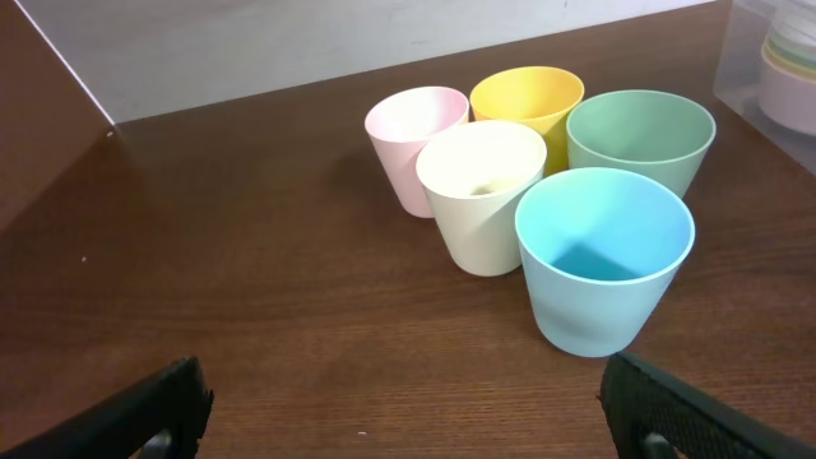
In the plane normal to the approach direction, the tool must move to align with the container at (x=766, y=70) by 260 mm right and 45 mm up.
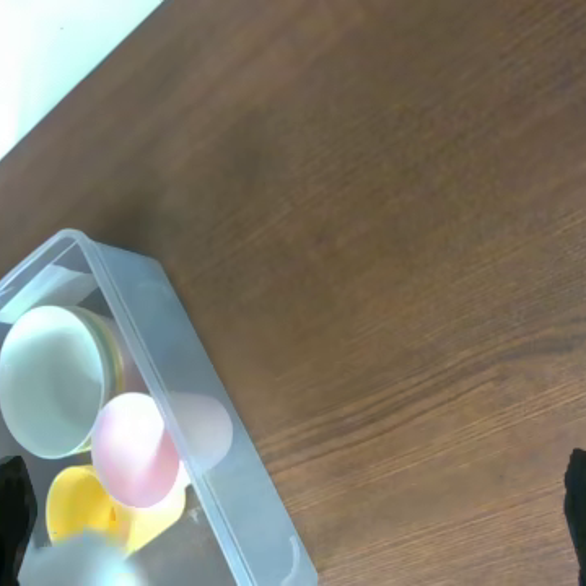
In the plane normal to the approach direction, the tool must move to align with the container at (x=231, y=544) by 34 mm left and 198 mm down.
